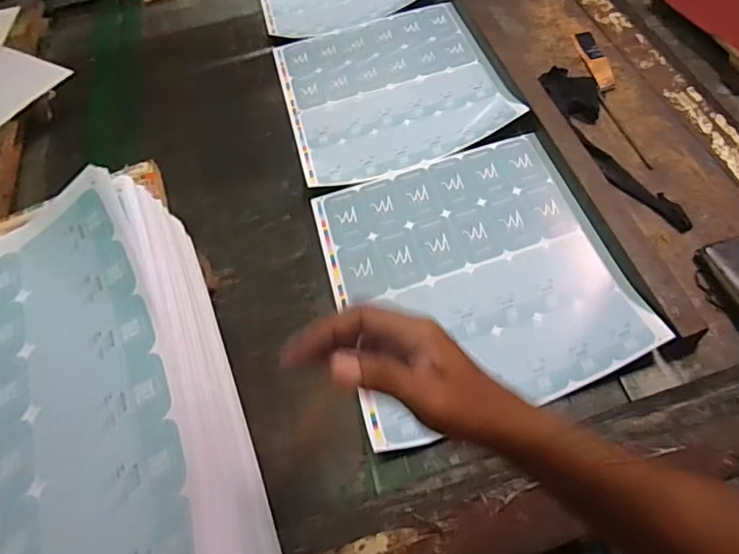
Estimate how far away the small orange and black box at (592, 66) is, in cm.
94.5
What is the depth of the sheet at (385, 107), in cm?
93.6
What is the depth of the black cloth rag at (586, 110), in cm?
81.5
